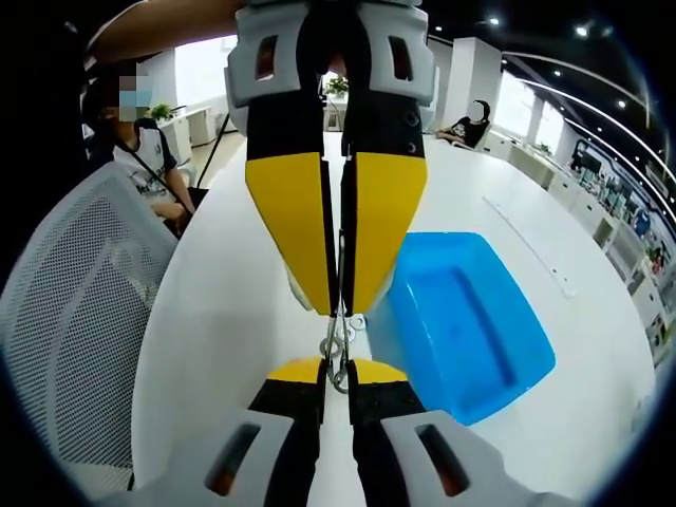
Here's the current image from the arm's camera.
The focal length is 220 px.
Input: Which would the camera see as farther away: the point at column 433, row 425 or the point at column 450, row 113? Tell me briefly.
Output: It's the point at column 450, row 113.
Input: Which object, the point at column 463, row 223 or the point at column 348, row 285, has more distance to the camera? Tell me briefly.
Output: Farther: the point at column 463, row 223
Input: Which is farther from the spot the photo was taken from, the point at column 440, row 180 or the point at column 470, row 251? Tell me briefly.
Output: Looks like the point at column 440, row 180.
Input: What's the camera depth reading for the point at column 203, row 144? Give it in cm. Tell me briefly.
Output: Around 318.9 cm.
